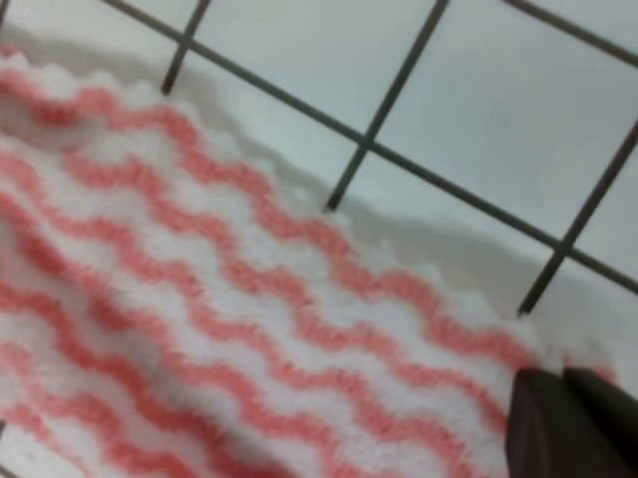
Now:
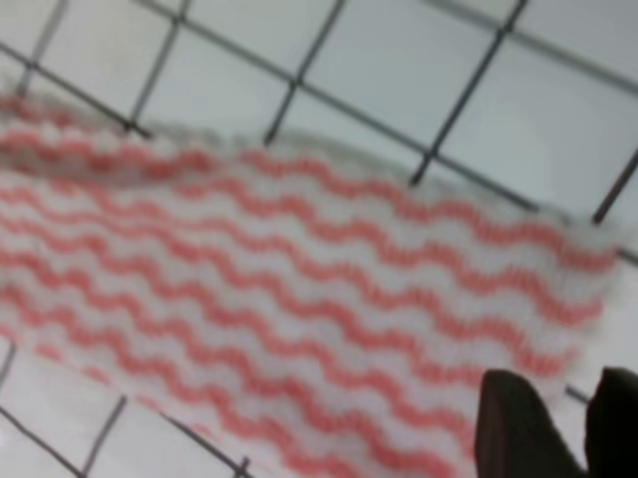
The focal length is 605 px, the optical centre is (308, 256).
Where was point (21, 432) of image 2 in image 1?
out of view
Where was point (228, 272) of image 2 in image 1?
[106, 309]
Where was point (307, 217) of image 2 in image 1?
[208, 237]
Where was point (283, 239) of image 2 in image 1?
[178, 265]
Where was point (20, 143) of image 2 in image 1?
out of view
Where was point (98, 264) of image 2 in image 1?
out of view
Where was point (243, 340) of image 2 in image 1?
[129, 397]
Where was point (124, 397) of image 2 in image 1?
out of view
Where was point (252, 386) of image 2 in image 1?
[143, 458]
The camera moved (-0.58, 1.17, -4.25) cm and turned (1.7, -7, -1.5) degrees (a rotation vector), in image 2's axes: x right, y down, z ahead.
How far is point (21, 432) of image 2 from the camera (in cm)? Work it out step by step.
Same point in image 1: out of view, so can't triangulate
Depth ≈ 23.1 cm
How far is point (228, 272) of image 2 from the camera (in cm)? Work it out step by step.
Same point in image 1: (106, 309)
Lens distortion: small
Corrected for the turn = (106, 309) rotated by (-1.7, 7, 1.5) degrees = (183, 321)
Shift in y = 321 - 272 = 49 px
Pixels from centre = 321 - 256 = 65 px
Depth = (focal length · move down - pixels from centre · move ahead) / shift = (605 · 1.17 - 65 · (-4.25)) / 49 = (707.85 - (-276.25)) / 49 = 984.1 / 49 = 20.1 cm
